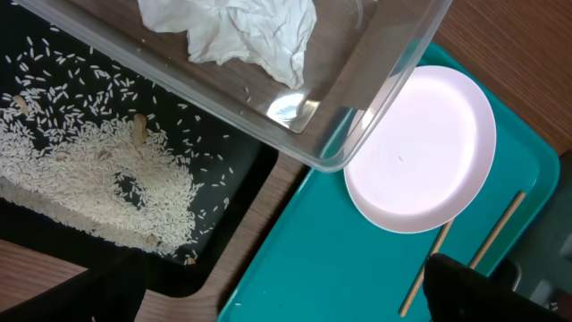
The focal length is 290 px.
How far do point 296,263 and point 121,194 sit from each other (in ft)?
0.659

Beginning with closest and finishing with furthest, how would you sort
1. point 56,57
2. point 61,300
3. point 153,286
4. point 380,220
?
point 61,300 → point 56,57 → point 153,286 → point 380,220

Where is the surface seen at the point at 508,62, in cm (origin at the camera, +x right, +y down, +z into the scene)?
(26.3, -11.8, 33.9)

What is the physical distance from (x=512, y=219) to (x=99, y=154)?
50.1 cm

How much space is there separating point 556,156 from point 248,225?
0.393 m

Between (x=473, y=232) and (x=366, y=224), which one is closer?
(x=366, y=224)

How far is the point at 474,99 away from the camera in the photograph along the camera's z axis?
325mm

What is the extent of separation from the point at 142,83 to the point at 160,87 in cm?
1.5

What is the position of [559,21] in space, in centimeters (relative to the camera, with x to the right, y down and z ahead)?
(32.1, -16.7, 34.1)

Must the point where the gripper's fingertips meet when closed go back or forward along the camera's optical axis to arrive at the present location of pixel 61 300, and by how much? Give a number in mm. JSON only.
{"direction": "back", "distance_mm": 35}

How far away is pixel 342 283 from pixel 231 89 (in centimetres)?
26.4

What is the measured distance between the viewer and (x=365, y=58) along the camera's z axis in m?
0.291

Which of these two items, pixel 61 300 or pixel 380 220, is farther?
pixel 380 220

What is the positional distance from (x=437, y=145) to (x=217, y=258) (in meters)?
0.282

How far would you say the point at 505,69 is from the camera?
0.341 meters

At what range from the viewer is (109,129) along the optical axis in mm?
266

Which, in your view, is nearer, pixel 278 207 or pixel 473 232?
pixel 278 207

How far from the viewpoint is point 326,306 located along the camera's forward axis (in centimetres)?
36.2

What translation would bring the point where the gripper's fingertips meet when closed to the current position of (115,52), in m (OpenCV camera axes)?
(-0.105, -0.102, 0.084)

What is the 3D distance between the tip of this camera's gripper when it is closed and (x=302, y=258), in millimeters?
257

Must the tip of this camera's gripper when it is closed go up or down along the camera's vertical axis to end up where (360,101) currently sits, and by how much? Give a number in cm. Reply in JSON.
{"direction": "up", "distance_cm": 8.4}

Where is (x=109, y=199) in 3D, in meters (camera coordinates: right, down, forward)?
(-0.172, 0.036, 0.280)

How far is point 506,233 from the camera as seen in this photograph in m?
0.389

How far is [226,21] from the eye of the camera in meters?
0.252

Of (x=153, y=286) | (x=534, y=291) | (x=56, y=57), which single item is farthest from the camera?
(x=534, y=291)

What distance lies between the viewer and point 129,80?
0.260 meters

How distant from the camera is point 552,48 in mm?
348
